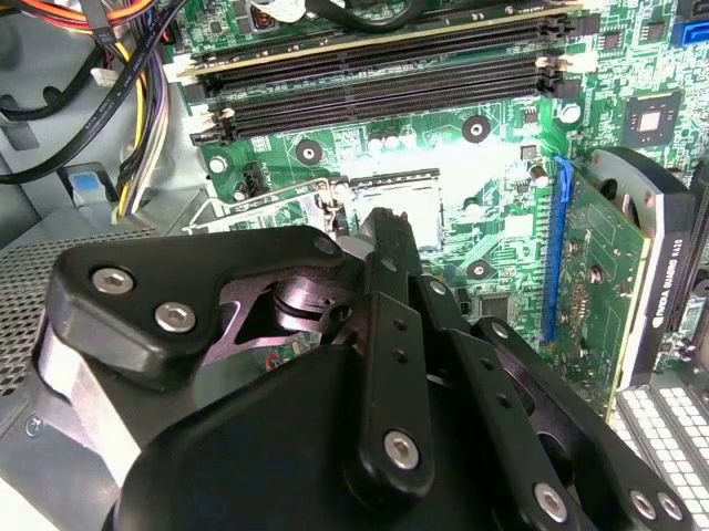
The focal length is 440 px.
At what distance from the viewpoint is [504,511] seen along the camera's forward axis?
0.213 feet

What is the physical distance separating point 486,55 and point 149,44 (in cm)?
13.1

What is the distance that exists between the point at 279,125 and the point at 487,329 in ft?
0.413

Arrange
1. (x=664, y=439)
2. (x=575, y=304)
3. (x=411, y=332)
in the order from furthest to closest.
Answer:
(x=664, y=439)
(x=575, y=304)
(x=411, y=332)

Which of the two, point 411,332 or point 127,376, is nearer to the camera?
point 127,376

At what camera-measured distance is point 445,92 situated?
0.593ft

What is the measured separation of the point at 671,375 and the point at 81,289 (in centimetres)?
31.1

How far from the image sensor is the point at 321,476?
0.062m

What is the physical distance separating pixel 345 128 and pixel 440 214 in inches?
2.37

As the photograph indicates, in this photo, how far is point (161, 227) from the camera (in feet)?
0.629

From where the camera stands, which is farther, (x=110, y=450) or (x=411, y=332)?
(x=411, y=332)

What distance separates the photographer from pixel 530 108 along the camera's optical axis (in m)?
0.185

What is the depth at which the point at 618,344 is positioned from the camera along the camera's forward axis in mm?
161

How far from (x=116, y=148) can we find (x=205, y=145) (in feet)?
0.166

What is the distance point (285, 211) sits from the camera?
219mm

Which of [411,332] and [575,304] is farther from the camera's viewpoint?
[575,304]

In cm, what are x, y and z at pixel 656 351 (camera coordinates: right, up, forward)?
(11.3, -3.3, 16.2)

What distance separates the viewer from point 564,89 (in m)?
0.159

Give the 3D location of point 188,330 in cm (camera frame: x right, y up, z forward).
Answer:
(-2.6, -1.1, 7.0)

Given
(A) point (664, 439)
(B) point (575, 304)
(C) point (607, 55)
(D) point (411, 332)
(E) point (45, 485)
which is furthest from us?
(A) point (664, 439)

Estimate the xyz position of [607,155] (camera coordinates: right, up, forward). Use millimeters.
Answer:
(95, 40, 163)

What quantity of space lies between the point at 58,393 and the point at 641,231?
0.161 meters

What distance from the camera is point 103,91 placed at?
0.201 metres
